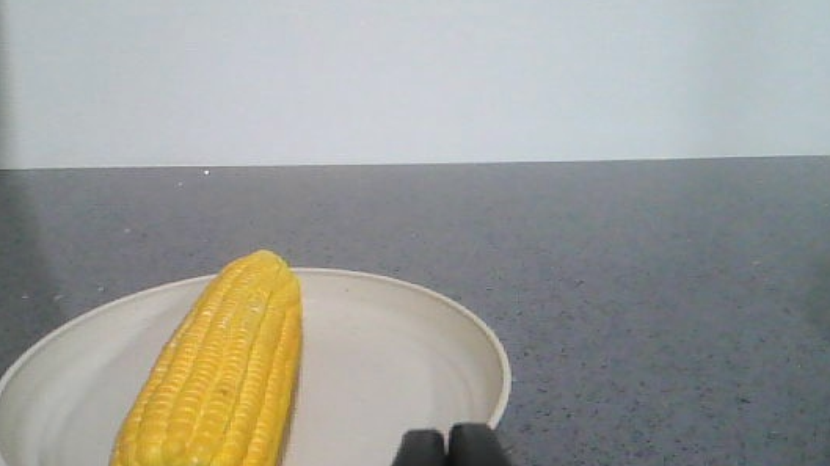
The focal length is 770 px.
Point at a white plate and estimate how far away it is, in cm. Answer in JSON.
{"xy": [396, 360], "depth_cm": 36.2}
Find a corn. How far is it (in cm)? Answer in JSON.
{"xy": [195, 462], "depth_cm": 22.7}
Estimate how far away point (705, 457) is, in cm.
30.9
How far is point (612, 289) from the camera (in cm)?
45.7
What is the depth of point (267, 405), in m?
0.268
